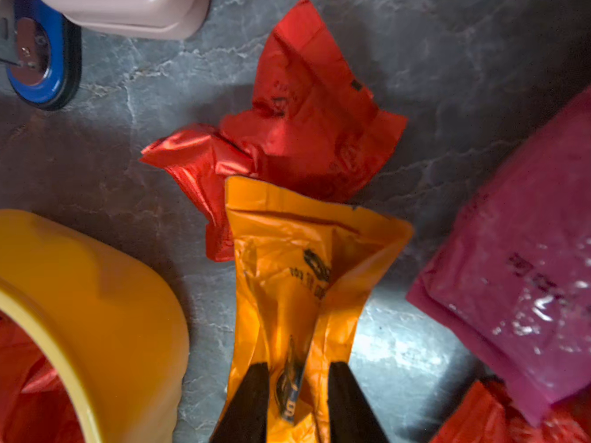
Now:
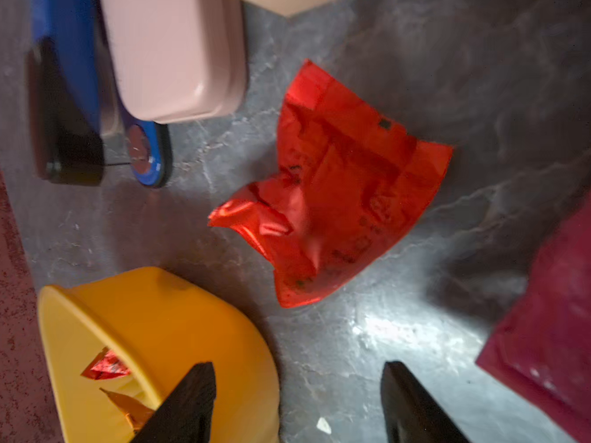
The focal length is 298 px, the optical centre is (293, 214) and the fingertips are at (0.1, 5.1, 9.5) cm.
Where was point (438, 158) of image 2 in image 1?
[395, 126]
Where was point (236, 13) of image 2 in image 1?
out of view
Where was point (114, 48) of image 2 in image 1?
out of view
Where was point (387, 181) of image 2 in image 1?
[354, 136]
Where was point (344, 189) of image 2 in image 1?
[320, 134]
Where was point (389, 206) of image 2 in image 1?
[356, 158]
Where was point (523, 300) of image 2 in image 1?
[447, 247]
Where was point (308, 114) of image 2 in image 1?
[294, 54]
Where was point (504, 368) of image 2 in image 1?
[427, 301]
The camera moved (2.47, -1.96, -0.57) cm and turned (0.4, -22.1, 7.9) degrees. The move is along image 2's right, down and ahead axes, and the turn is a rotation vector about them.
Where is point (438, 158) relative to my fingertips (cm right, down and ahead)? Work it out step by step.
Same point in image 1: (395, 126)
Lens distortion: small
Corrected for the turn = (395, 126) rotated by (-0.4, 22.1, -7.9) degrees = (533, 82)
Parallax in x = 533 - 438 = 95 px
Pixels from centre = 533 - 293 = 240 px
Depth = (focal length × move right - pixels from centre × move ahead) / parallax = (298 × 2.47 - 240 × (-0.57)) / 95 = (736.06 - (-136.8)) / 95 = 872.86 / 95 = 9.2 cm
Right of the camera = (x - centre x) × depth / focal length = (438 - 293) × 9.2 / 298 = 4.5 cm
Down from the camera = (y - centre y) × depth / focal length = (158 - 214) × 9.2 / 298 = -1.7 cm
Offset = (right, down, depth) - fingertips = (4.5, -1.7, 9.2) - (0.1, 5.1, 9.5) = (4.4, -6.8, -0.3) cm
Between the fingers? no
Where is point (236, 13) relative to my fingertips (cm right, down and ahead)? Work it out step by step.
Same point in image 1: out of view, so can't triangulate
Depth by eye ≈ 12.7 cm
Right of the camera ≈ -2.5 cm
Down from the camera ≈ -8.0 cm
Offset = (right, down, depth) - fingertips = (-2.5, -8.0, 12.7) - (0.1, 5.1, 9.5) = (-2.6, -13.1, 3.2) cm
Between the fingers? no
